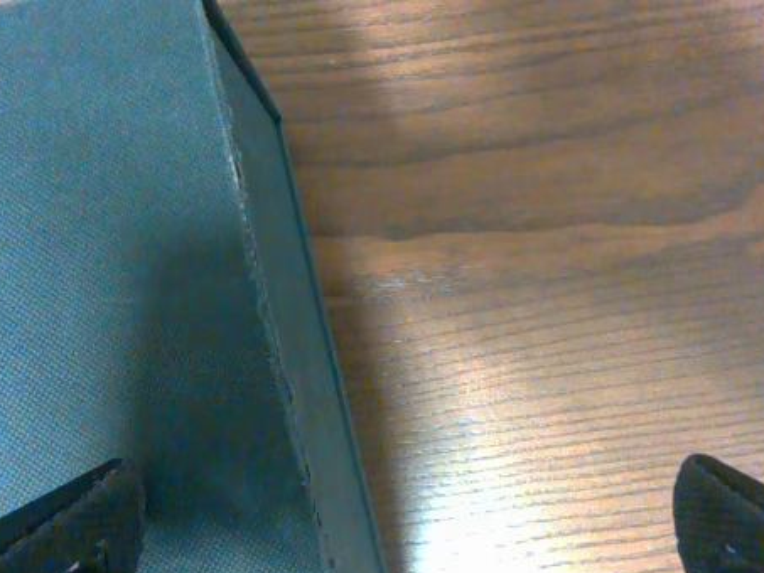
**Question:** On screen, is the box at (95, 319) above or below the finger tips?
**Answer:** above

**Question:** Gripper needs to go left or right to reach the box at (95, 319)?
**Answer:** left

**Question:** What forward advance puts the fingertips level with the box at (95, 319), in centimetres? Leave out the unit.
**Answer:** 3

